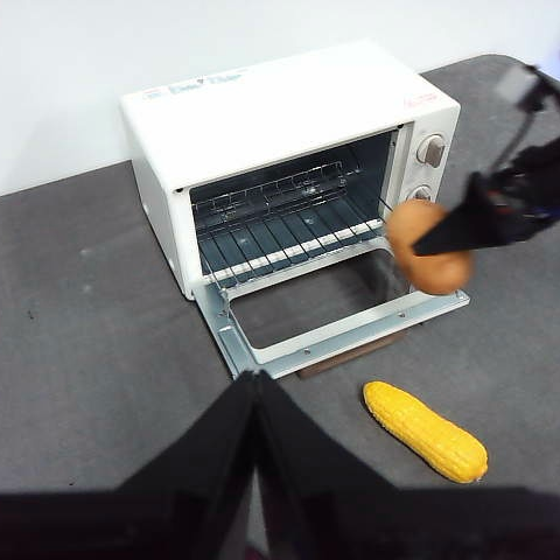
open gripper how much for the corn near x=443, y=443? It's about 40 millimetres across.
